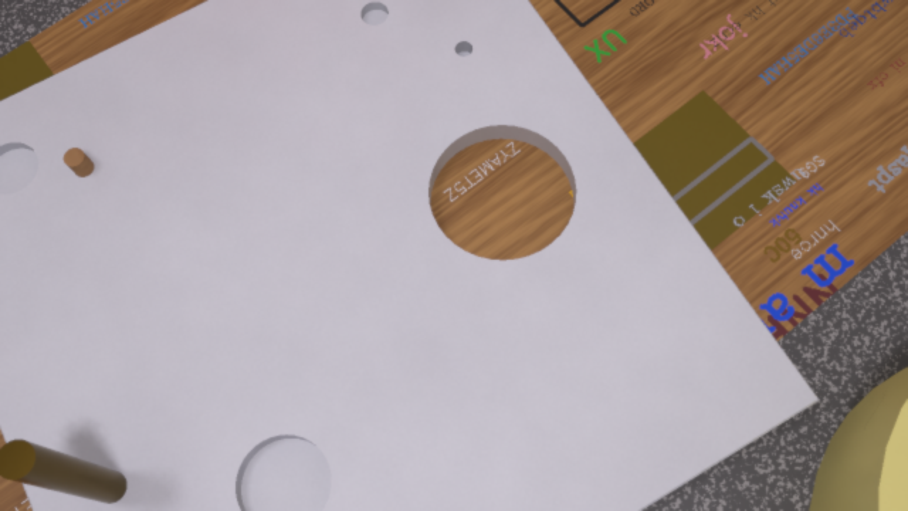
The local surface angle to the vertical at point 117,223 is 90 degrees.
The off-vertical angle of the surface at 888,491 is 90 degrees.
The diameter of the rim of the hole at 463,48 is 0.6 cm.
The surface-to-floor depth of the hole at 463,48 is 0.6 cm.
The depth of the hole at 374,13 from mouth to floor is 0.4 cm.
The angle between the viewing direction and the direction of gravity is 20 degrees.
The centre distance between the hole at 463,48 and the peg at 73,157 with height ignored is 12.5 cm.
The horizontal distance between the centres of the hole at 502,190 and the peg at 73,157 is 13.0 cm.
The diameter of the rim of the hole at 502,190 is 4.5 cm.
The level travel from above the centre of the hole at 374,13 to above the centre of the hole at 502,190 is 7.6 cm.
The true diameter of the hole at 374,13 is 0.9 cm.
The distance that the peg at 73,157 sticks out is 0.8 cm.
